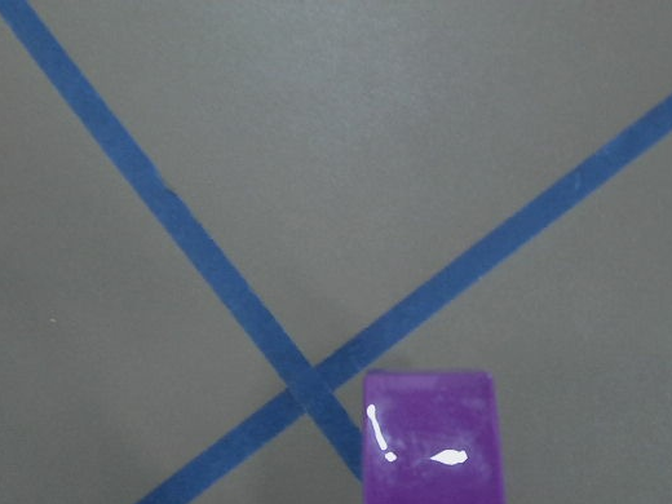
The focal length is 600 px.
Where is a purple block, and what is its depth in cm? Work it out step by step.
Location: (433, 481)
Endpoints: (365, 496), (503, 495)
Span in the image = sqrt((503 - 365)^2 + (496 - 495)^2) = 138 px
Real span: about 3.2 cm
Distance = focal length * real span / span in the image = 600 * 3.2 / 138 = 13.9 cm
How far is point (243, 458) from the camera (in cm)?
18.5
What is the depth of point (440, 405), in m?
0.14
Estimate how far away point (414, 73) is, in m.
0.20
